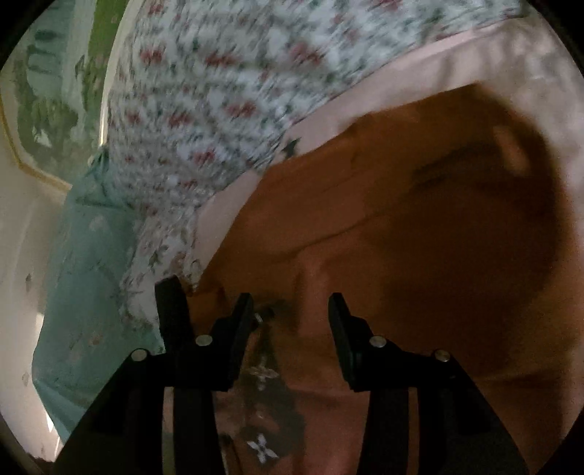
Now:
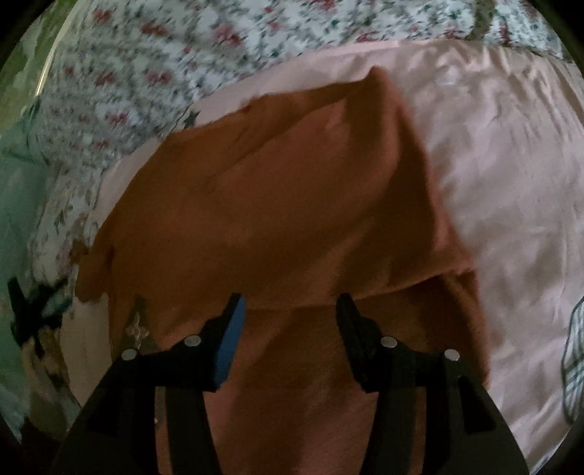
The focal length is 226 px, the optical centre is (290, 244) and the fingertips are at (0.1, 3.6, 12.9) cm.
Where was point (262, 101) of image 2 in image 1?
[367, 121]
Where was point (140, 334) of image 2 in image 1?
[266, 375]
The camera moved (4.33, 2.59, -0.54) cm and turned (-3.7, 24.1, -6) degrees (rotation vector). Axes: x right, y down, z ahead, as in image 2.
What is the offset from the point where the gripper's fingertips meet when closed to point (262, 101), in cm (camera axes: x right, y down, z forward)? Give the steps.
Same point in image 1: (367, 121)
Lens distortion: too large to triangulate
Estimated depth ~ 23.5 cm
Right of the camera ~ -3.4 cm
Down from the camera ~ -17.4 cm
From the fingertips = (right, down, depth) - fingertips = (-3.4, -17.4, 23.5) - (0.1, 3.6, 12.9) = (-3.5, -21.0, 10.6) cm
Between the fingers? no
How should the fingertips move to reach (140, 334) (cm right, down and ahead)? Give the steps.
Same point in image 1: (266, 375)
Lens distortion: too large to triangulate
Estimated depth ~ 23.1 cm
Right of the camera ~ -19.7 cm
Down from the camera ~ 11.8 cm
From the fingertips = (right, down, depth) - fingertips = (-19.7, 11.8, 23.1) - (0.1, 3.6, 12.9) = (-19.8, 8.2, 10.2) cm
Between the fingers? no
